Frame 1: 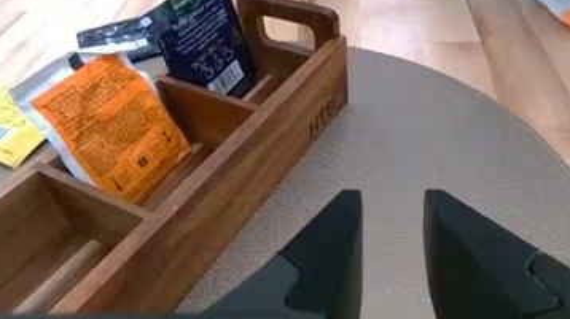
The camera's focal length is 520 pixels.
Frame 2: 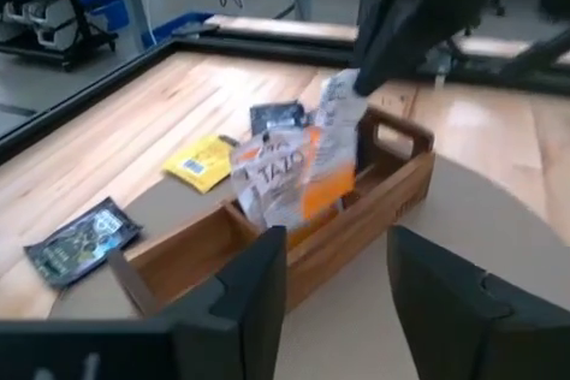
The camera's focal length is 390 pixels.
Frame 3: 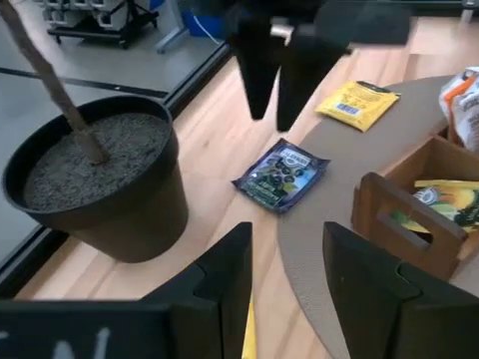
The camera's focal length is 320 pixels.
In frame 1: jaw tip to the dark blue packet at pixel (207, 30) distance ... 220 mm
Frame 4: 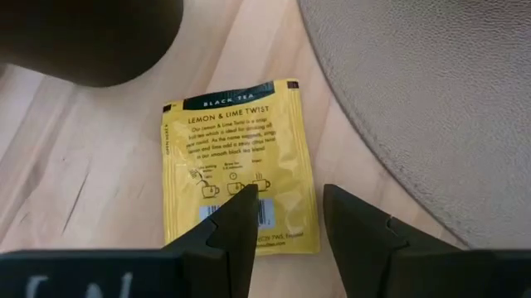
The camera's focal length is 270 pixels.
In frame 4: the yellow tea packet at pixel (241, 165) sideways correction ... 21 mm left
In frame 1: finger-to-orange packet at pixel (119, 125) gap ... 186 mm
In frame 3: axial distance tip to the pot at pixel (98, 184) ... 110 mm
